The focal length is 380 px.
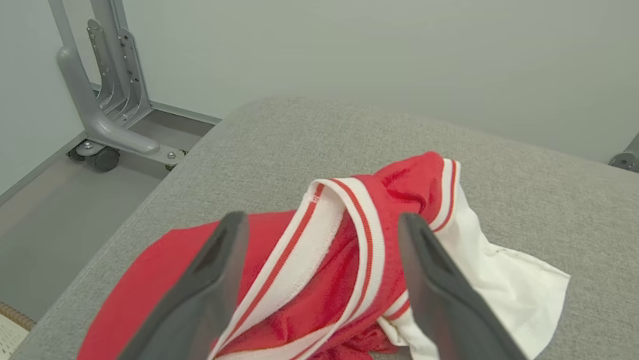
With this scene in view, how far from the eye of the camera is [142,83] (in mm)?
862

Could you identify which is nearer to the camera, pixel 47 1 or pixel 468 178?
pixel 468 178

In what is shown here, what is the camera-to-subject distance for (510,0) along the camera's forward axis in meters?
0.564

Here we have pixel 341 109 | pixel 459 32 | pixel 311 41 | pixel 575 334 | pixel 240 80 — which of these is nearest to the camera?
pixel 575 334

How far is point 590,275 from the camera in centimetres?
25.4

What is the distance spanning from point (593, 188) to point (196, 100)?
0.758 metres

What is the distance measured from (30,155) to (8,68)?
15.5 cm

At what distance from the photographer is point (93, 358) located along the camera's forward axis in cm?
14.6

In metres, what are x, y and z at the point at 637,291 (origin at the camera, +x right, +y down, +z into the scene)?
(0.216, 0.075, 0.247)

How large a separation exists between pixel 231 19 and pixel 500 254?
25.22 inches

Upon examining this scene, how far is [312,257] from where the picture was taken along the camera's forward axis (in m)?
0.175

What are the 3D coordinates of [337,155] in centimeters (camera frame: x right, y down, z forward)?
(1.7, -2.2, 33.8)

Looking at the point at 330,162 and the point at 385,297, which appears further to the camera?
the point at 330,162

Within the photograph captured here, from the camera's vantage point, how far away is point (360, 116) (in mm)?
401

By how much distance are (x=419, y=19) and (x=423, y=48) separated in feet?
0.152

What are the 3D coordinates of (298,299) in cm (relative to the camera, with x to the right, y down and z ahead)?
(-0.9, 5.5, 17.1)

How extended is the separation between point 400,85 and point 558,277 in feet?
1.652

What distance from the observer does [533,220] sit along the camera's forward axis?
0.290m

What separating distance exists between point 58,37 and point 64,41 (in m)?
0.016

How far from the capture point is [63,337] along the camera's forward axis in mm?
203

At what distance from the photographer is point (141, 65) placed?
2.748 feet

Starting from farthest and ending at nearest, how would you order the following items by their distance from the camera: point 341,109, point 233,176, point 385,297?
point 341,109 > point 233,176 > point 385,297

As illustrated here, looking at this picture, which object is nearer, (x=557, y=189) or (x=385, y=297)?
(x=385, y=297)
